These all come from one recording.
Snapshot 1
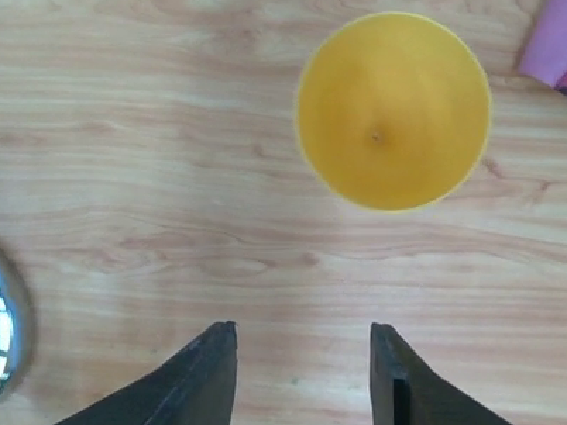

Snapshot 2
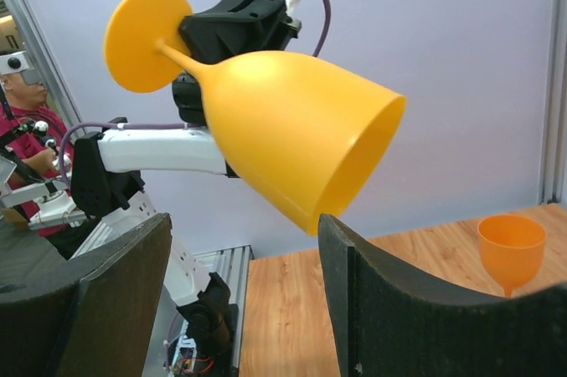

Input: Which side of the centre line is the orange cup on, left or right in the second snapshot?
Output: Right
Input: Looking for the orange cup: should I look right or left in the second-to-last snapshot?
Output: Right
